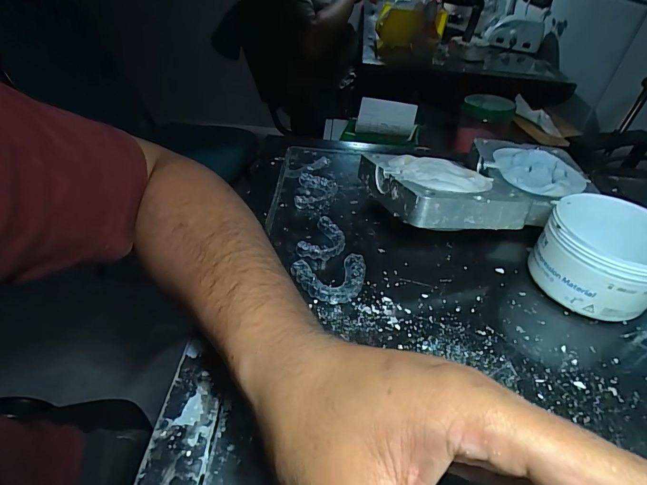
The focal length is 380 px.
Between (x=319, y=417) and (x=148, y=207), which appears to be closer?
(x=319, y=417)

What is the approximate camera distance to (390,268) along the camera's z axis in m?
0.321

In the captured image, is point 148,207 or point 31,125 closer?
point 31,125

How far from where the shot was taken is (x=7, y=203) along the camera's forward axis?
8.63 inches

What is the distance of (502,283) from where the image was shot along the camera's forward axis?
12.64 inches

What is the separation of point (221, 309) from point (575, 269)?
260mm

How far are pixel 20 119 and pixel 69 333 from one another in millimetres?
1096

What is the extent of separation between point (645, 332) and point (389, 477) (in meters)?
0.286

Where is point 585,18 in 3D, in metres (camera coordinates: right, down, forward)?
(0.670, -0.573, 0.959)

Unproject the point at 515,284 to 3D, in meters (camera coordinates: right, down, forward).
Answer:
(0.164, 0.035, 0.320)

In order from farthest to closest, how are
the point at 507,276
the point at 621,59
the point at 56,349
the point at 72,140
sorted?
1. the point at 56,349
2. the point at 621,59
3. the point at 507,276
4. the point at 72,140

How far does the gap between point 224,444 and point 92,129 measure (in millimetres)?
225

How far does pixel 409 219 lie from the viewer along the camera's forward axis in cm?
29.9

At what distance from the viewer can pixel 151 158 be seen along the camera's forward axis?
0.297m

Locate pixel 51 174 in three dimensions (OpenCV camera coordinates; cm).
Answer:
(-16.8, -4.2, 23.1)

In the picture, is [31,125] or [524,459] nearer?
[524,459]

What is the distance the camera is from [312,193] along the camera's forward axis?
0.398 m

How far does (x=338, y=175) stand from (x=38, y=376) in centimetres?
104.5

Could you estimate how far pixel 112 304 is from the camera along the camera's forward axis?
1155 mm

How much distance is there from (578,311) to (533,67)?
3.336 ft

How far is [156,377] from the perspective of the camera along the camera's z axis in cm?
102.3

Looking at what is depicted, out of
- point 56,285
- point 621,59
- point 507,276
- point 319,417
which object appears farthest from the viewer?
point 56,285

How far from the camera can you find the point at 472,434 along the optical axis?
0.348ft
